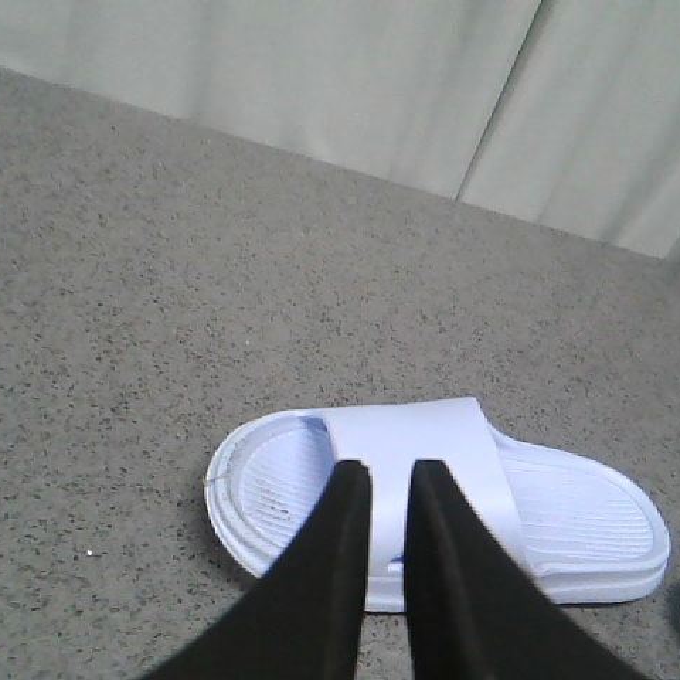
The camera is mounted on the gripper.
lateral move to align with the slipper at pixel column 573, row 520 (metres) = right 0.09
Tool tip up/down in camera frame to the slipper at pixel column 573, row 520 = down
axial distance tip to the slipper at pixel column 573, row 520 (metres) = 0.19
